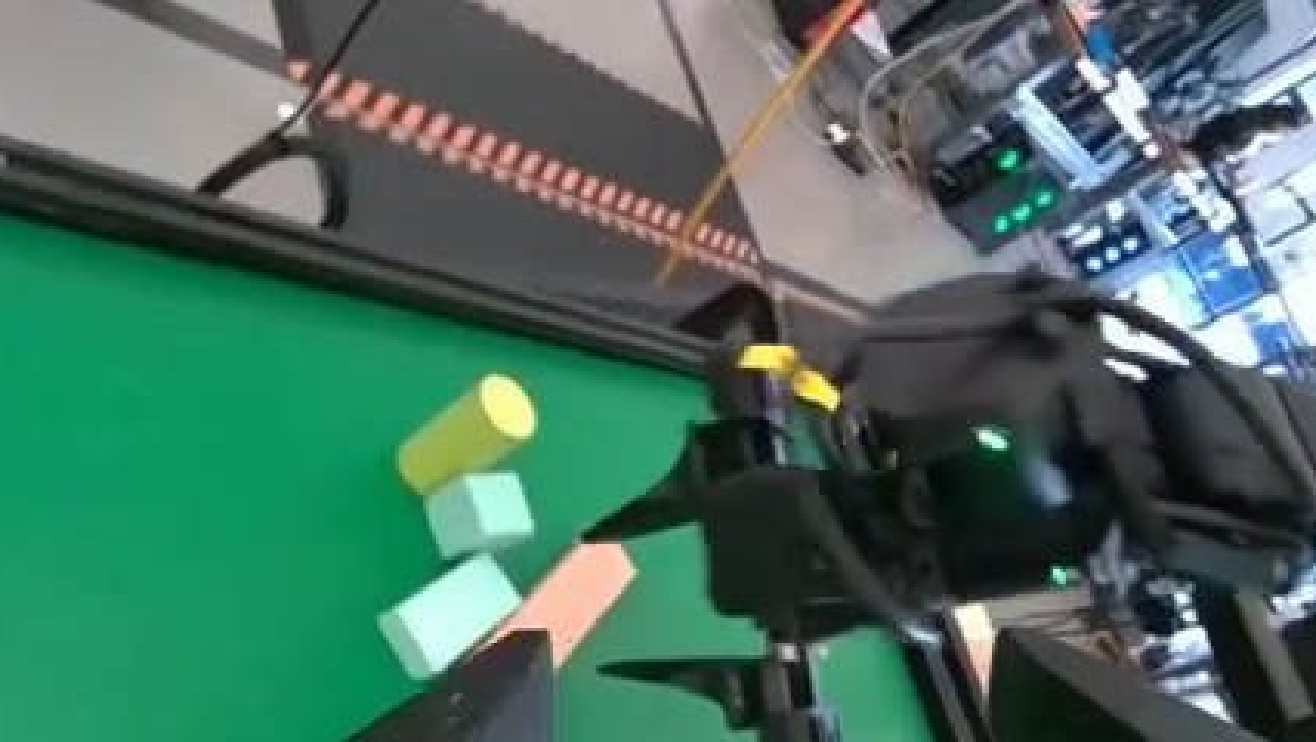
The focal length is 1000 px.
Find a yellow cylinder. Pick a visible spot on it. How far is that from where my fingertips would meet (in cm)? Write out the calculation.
Where the fingertips would meet: pixel (771, 692), depth ≈ 11.0 cm
Yellow cylinder: pixel (480, 428), depth ≈ 40.4 cm
Forward = object depth - fingertip depth = 40.4 - 11.0 = 29.4 cm
Right of the fingertips ≈ -9.0 cm
Down from the fingertips ≈ -5.5 cm
Distance = √(forward² + right² + down²) = √(29.4² + (-9.0)² + (-5.5)²) = 31.2 cm
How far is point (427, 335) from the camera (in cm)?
48.1
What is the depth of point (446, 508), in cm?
42.5
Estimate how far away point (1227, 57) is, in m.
4.08
